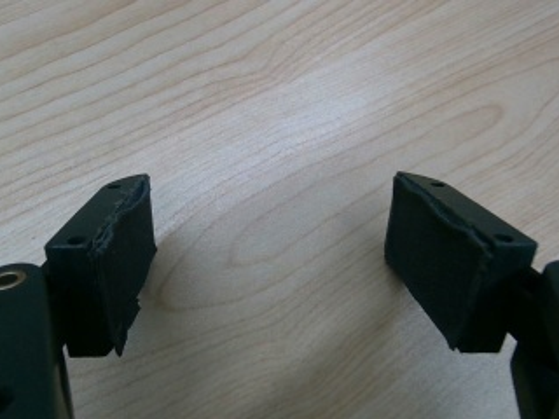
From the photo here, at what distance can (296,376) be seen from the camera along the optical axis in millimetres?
93

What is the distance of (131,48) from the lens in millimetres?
137

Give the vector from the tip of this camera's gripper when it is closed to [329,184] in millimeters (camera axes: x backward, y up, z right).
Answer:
(-9, 3, 20)

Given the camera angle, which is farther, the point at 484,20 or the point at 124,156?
the point at 484,20

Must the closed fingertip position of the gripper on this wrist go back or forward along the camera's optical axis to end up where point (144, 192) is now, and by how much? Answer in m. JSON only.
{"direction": "back", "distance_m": 0.022}

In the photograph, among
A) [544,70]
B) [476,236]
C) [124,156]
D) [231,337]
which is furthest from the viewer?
[544,70]

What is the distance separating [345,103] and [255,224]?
2.13 inches

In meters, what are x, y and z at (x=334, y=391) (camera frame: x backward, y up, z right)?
(-0.092, -0.044, 0.013)

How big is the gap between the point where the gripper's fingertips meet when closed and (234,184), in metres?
0.012

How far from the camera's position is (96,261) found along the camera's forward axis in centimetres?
6.3

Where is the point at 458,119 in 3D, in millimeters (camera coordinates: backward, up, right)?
(-132, 30, 59)

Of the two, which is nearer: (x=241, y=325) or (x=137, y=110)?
(x=241, y=325)

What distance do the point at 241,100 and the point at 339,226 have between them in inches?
2.16

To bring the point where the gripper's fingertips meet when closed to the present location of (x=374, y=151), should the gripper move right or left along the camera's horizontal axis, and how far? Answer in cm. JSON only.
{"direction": "right", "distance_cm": 3.5}

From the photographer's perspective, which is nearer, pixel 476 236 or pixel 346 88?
pixel 476 236

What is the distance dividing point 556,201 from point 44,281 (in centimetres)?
13.7

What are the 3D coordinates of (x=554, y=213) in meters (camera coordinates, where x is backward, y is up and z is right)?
(-0.118, -0.001, 0.080)

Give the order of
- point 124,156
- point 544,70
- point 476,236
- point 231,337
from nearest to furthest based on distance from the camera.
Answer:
point 476,236 → point 231,337 → point 124,156 → point 544,70

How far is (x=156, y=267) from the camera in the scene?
0.101 m

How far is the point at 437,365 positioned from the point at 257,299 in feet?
0.154

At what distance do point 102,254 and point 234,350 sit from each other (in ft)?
0.148

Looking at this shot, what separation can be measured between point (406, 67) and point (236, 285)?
0.328 feet

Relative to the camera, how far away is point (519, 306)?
0.230 feet

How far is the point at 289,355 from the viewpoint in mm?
95

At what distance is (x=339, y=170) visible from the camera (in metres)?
0.120

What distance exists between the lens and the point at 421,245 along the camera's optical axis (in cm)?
8.6

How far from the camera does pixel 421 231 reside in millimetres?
85
